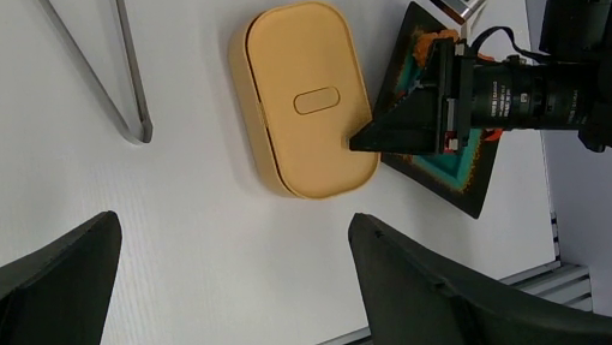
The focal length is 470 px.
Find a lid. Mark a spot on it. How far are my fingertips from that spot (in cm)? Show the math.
Where the fingertips would meet: at (238, 227), depth ≈ 14.9 cm
Lid: at (305, 69), depth ≈ 45.8 cm
Forward = object depth − fingertip depth = 45.8 − 14.9 = 30.9 cm
Right of the fingertips ≈ 6.2 cm
Down from the fingertips ≈ -11.5 cm
Straight-line distance = √(forward² + right² + down²) = √(30.9² + 6.2² + (-11.5)²) = 33.5 cm
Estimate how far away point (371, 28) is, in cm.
56.1
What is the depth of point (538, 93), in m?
0.382
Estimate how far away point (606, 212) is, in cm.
71.3
